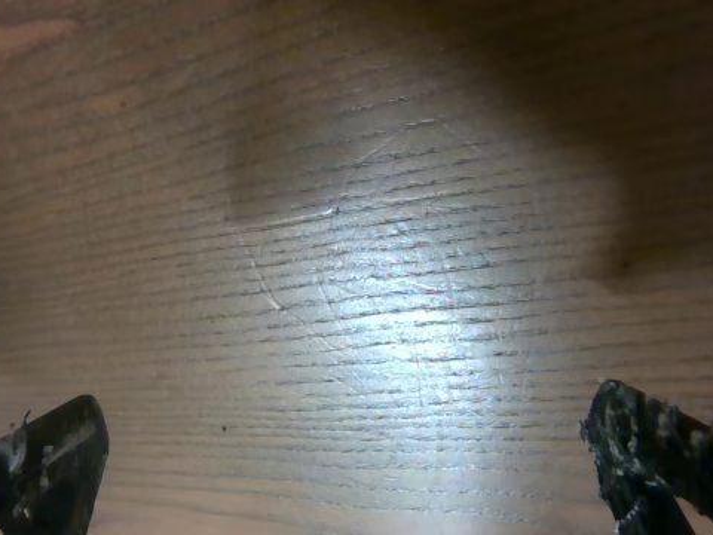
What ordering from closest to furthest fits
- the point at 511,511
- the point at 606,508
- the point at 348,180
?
the point at 606,508, the point at 348,180, the point at 511,511

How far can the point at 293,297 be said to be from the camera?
0.439 ft

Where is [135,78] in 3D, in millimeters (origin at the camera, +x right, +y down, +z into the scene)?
(-53, -46, 113)

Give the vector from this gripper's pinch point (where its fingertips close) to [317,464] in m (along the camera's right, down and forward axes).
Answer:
(-0.009, 0.033, 0.069)

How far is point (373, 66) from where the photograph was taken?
0.103 m

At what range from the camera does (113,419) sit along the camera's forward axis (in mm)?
174

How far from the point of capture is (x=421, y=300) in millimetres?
127

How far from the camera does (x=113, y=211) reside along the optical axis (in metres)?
0.132

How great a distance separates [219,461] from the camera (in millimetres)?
173

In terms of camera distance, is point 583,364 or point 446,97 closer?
point 446,97

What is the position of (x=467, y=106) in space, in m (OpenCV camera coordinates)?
(0.023, -0.034, 0.103)

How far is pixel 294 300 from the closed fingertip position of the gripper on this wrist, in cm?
4.9

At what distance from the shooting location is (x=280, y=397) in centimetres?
15.2

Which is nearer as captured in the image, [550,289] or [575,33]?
[575,33]

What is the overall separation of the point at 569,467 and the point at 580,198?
83 mm

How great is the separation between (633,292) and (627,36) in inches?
2.21

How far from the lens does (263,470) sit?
0.559ft

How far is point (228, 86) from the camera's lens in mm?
110

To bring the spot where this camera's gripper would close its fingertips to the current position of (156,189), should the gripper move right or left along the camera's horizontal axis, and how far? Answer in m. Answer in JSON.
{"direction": "left", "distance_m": 0.049}

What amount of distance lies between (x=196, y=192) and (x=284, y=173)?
0.083 feet

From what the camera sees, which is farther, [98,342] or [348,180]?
[98,342]

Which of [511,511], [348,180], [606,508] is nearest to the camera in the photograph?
[606,508]

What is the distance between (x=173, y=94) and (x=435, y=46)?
0.062 m

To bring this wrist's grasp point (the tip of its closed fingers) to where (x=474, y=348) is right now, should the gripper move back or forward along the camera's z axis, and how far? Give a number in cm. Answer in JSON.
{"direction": "forward", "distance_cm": 3.6}

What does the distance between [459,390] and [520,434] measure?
2.3 centimetres

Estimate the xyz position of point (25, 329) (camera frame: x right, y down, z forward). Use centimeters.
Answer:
(-11.5, 2.1, 16.1)
